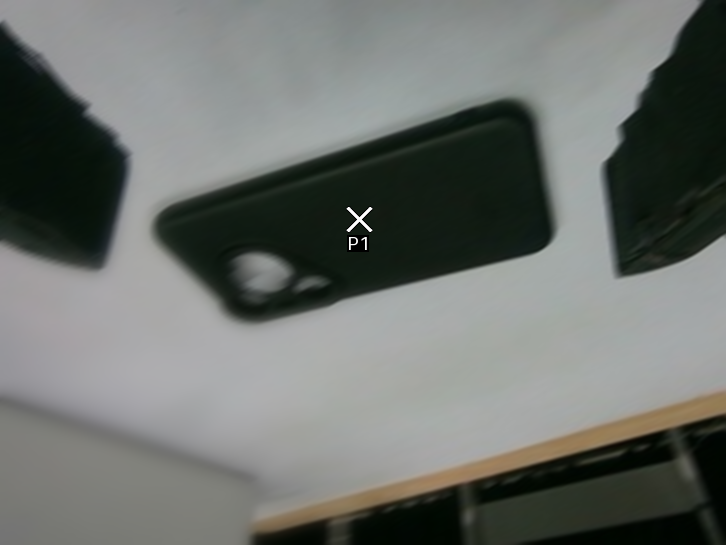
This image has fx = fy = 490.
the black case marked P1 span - 0.160 m
